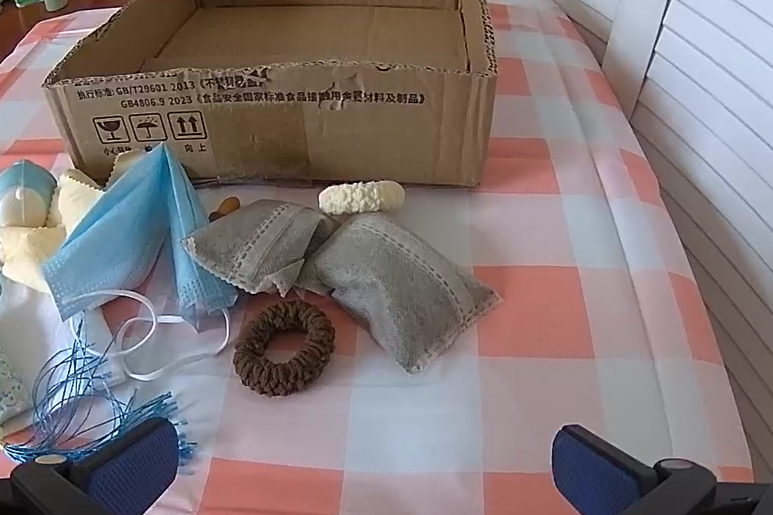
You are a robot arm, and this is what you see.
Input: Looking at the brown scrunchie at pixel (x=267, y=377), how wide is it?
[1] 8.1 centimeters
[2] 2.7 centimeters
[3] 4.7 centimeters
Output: [3]
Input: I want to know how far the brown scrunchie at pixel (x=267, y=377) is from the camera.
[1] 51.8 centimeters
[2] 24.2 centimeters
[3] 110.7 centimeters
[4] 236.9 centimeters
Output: [2]
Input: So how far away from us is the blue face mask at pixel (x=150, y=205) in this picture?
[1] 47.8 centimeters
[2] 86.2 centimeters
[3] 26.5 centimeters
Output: [3]
